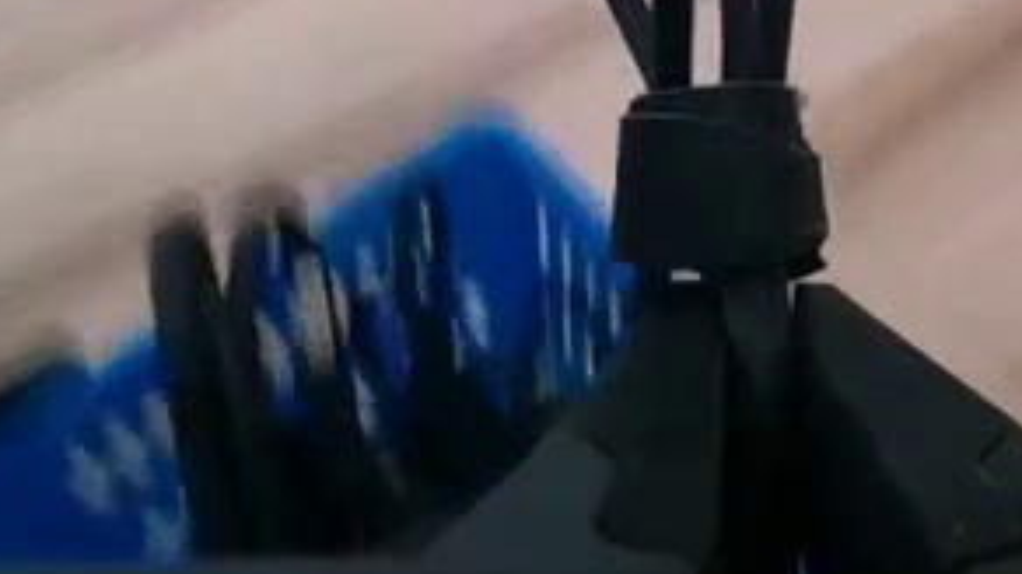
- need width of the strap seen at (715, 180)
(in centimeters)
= 1.8
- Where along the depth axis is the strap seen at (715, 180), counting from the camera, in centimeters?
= 9.8
